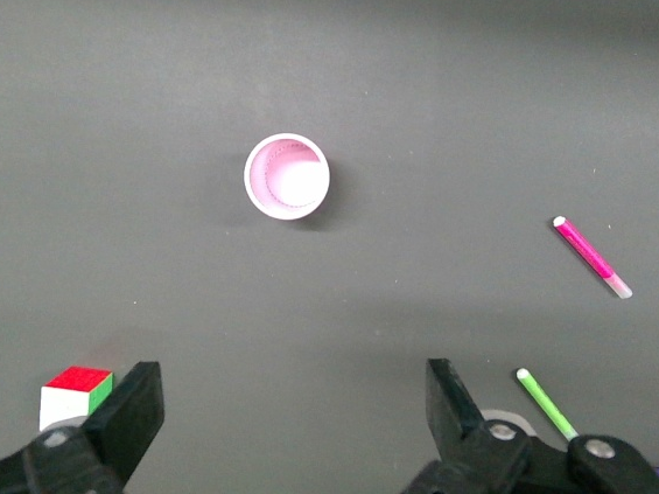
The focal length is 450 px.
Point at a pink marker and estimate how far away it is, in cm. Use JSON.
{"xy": [591, 257], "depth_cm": 54.7}
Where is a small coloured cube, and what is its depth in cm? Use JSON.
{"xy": [77, 392], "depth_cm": 54.6}
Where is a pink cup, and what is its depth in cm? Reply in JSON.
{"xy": [287, 178], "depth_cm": 56.2}
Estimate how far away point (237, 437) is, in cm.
60.2
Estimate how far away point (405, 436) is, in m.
0.591
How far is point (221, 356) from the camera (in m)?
0.593
